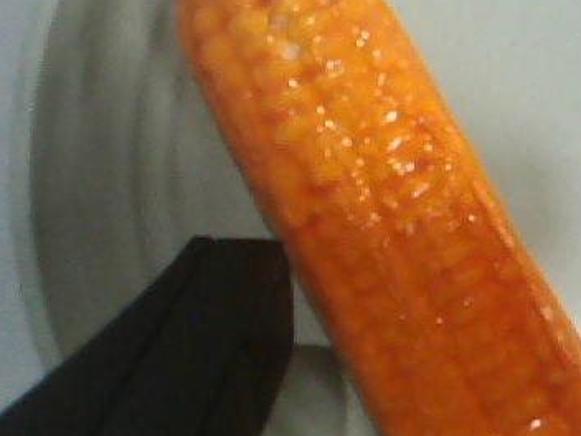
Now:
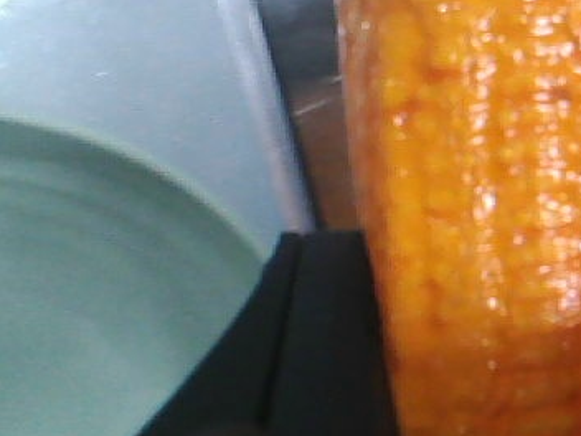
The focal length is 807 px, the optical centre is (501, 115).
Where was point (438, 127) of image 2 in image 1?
moved
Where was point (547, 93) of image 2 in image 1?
moved
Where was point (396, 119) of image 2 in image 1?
moved
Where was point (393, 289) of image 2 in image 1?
moved
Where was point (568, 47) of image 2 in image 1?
moved
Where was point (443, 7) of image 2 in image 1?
moved
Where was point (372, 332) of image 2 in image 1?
on the gripper
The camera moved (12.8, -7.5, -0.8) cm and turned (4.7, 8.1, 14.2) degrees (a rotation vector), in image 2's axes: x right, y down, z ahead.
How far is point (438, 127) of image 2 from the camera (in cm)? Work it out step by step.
Match in image 1: it moved, so can't triangulate
Depth ~ 9.3 cm
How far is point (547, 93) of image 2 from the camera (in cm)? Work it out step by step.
Match in image 1: it moved, so can't triangulate
Depth ~ 9.6 cm
